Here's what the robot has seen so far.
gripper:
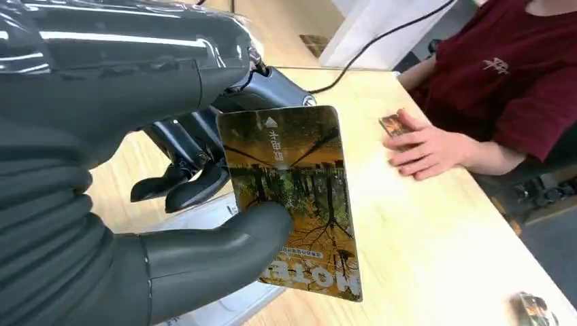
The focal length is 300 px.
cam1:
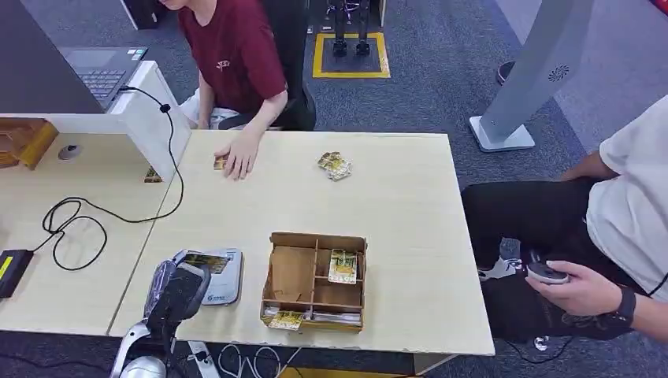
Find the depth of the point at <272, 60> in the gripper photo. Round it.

About 36 centimetres

